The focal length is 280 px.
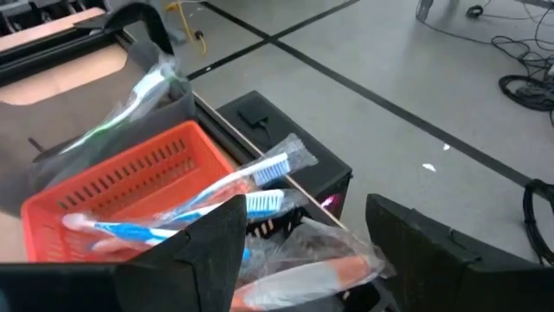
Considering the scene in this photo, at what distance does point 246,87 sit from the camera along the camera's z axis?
5.819 ft

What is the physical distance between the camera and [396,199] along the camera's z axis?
1.214 metres

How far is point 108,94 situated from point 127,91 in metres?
0.021

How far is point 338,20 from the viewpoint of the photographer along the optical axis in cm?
228.8

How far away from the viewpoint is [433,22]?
2199 mm

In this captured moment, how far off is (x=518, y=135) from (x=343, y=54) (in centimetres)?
112.6

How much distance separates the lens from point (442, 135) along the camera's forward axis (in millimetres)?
1438

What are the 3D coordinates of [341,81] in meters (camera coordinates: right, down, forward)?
(0.399, -0.483, 1.769)

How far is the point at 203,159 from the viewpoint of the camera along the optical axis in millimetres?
279

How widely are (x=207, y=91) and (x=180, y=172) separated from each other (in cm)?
158.6

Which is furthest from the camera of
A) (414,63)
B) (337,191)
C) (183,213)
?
(414,63)

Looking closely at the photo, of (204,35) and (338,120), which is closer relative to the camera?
(338,120)

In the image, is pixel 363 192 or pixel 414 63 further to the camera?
pixel 414 63

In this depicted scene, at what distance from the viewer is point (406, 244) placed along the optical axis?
78 millimetres

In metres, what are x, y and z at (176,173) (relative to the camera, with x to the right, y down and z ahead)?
(-0.105, 0.017, 0.288)

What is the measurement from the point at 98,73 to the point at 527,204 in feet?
4.778

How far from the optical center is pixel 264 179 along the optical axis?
21.1 cm

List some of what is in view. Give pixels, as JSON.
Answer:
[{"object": "wrapped orange-handled toothbrush", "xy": [302, 273]}]
